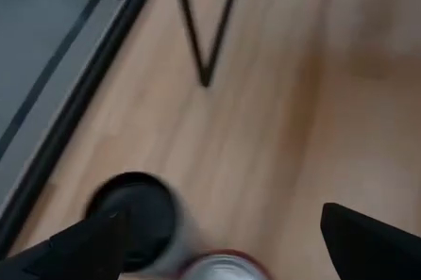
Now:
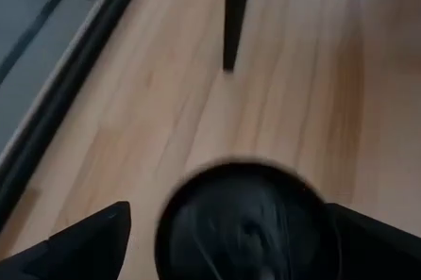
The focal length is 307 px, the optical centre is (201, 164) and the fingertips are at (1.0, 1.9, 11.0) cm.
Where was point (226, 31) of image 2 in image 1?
[198, 55]
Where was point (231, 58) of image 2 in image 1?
[207, 77]
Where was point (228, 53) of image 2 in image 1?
[204, 72]
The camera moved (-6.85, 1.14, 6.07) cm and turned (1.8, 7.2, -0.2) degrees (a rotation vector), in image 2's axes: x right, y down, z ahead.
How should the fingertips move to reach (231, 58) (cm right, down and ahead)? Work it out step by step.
Same point in image 1: (207, 77)
Lens distortion: small
Without the rotation = (207, 77) rotated by (-1.8, -7.2, 0.2) degrees = (169, 87)
Parallax in x = 169 - 231 = -62 px
Pixels from centre = 169 - 201 = -32 px
Depth = (focal length * move right - pixels from centre * move ahead) / parallax = (307 * (-6.85) - (-32) * 6.07) / (-62) = (-2102.95 - (-194.24)) / (-62) = -1908.71 / (-62) = 30.8 cm
Right of the camera = (x - centre x) * depth / focal length = (231 - 201) * 30.8 / 307 = 3.0 cm
Down from the camera = (y - centre y) * depth / focal length = (58 - 164) * 30.8 / 307 = -10.6 cm
Offset = (right, down, depth) - fingertips = (3.0, -10.6, 30.8) - (1.0, 1.9, 11.0) = (2.0, -12.5, 19.8) cm
If I closed now, would that point be between the fingertips? no
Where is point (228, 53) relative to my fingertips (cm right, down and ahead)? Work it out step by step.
Same point in image 1: (204, 72)
Lens distortion: small
Without the rotation = (204, 72) rotated by (-1.8, -7.2, 0.2) degrees = (166, 82)
Parallax in x = 166 - 228 = -62 px
Pixels from centre = 166 - 201 = -35 px
Depth = (focal length * move right - pixels from centre * move ahead) / parallax = (307 * (-6.85) - (-35) * 6.07) / (-62) = (-2102.95 - (-212.45)) / (-62) = -1890.5 / (-62) = 30.5 cm
Right of the camera ~ 2.8 cm
Down from the camera ~ -11.2 cm
Offset = (right, down, depth) - fingertips = (2.8, -11.2, 30.5) - (1.0, 1.9, 11.0) = (1.8, -13.1, 19.5) cm
If I closed now, would that point be between the fingertips? no
